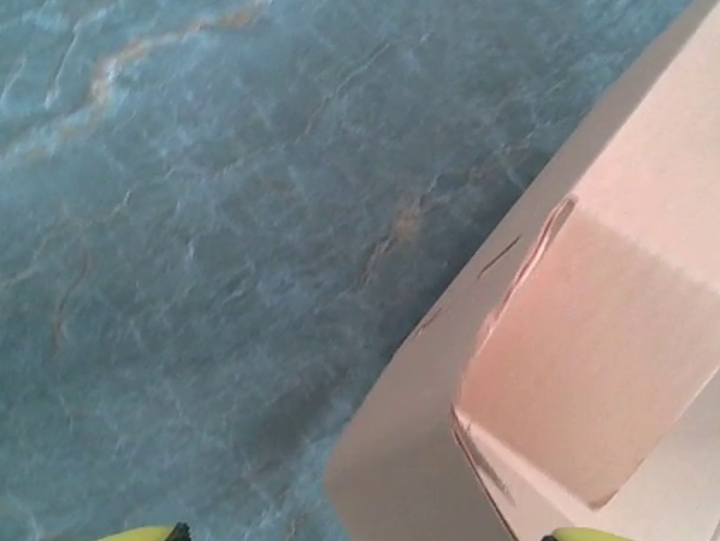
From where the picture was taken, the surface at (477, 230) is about 26.6 cm away.
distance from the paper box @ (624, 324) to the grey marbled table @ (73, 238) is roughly 15.4 cm
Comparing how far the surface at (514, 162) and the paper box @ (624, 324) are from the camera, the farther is the surface at (514, 162).
